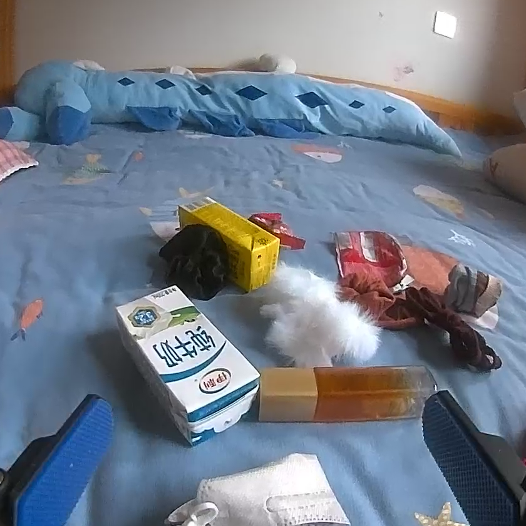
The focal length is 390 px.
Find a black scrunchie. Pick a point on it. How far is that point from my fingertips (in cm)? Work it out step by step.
Where the fingertips would meet: pixel (267, 389), depth: about 13.1 cm
Black scrunchie: pixel (195, 263), depth: about 35.9 cm
Forward = object depth - fingertip depth = 35.9 - 13.1 = 22.8 cm
Right of the fingertips: about -6.9 cm
Down from the fingertips: about -5.9 cm
Straight-line distance = sqrt(forward^2 + right^2 + down^2) = sqrt(22.8^2 + (-6.9)^2 + (-5.9)^2) = 24.5 cm
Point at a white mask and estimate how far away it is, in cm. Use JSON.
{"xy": [267, 501], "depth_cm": 16.6}
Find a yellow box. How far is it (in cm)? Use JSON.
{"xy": [232, 244], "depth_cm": 36.3}
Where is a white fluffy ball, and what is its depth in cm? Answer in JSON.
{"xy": [317, 322], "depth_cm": 27.7}
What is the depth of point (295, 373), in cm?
24.2
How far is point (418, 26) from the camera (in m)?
1.073
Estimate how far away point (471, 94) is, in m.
1.224
